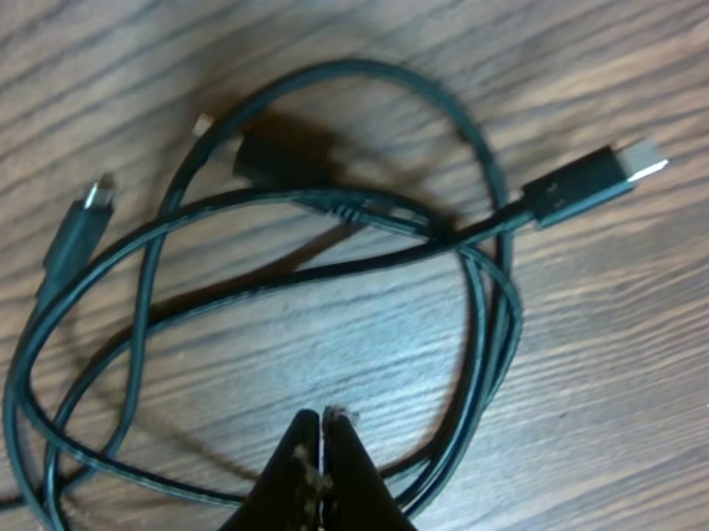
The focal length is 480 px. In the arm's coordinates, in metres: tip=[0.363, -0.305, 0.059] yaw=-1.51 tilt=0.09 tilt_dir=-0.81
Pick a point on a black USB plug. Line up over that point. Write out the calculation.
Black USB plug: at (594, 179)
Spot straight below the gripper: (311, 295)
Error right in the image ≈ 0.064 m
Error up in the image ≈ 0.044 m
Image right, in the arm's axes = (cos(yaw), sin(yaw)) = (cos(-1.51), sin(-1.51)) = (0.061, -0.998)
Image up, in the arm's axes = (-sin(yaw), cos(yaw)) = (0.998, 0.061)
Move = error right · image right + error up · image up = 0.064 · (0.061, -0.998) + 0.044 · (0.998, 0.061) = (0.048, -0.061) m
Target = tip + move = (0.363, -0.305) + (0.048, -0.061) = (0.411, -0.366) m
Length of the move = √(0.048² + (-0.061)²) = 0.078 m
Lined up before moving (within 0.02 m)? 0.078 ≥ 0.02, so no
